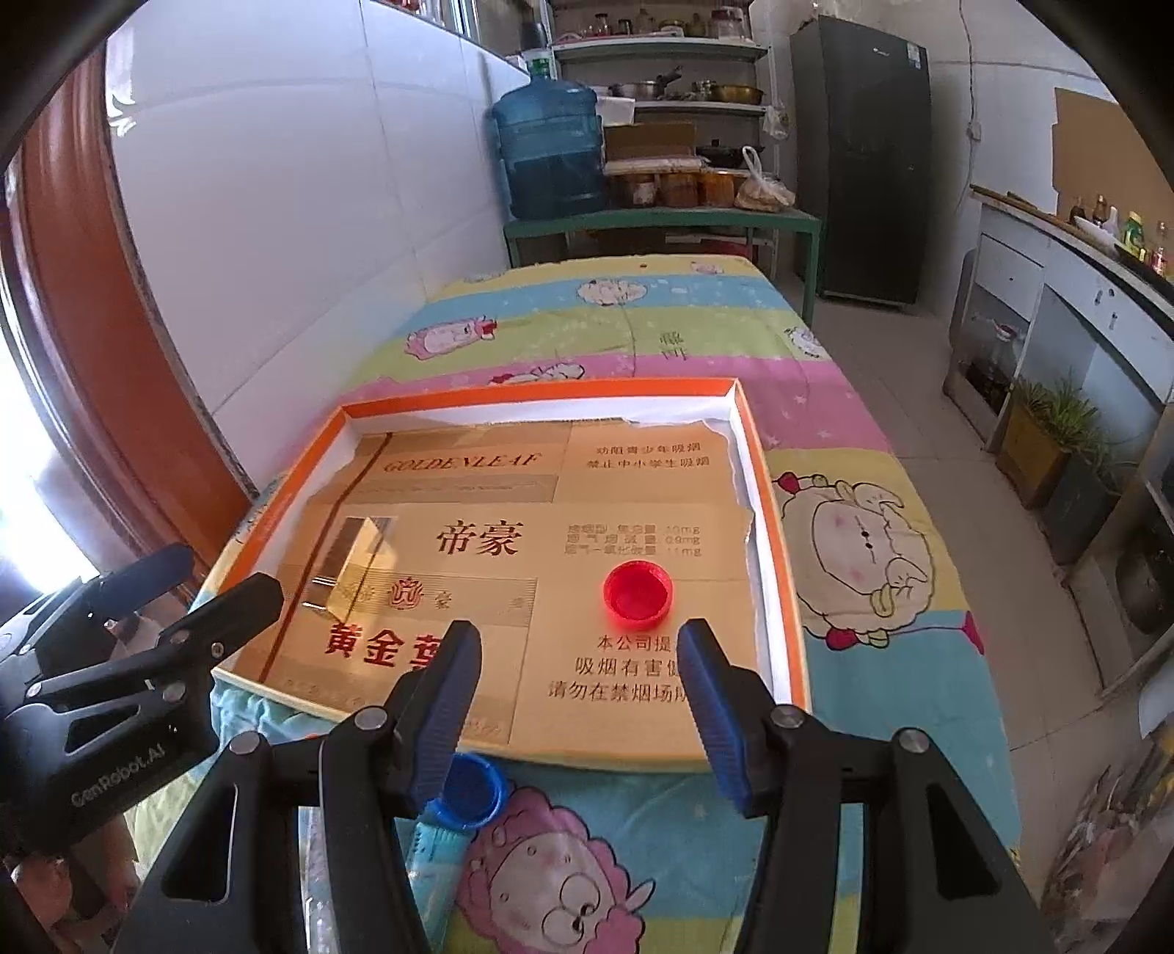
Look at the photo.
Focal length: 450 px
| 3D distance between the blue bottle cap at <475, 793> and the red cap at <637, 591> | 11.3 centimetres |
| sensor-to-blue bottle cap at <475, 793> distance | 14.8 centimetres |
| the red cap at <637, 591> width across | 3.1 centimetres |
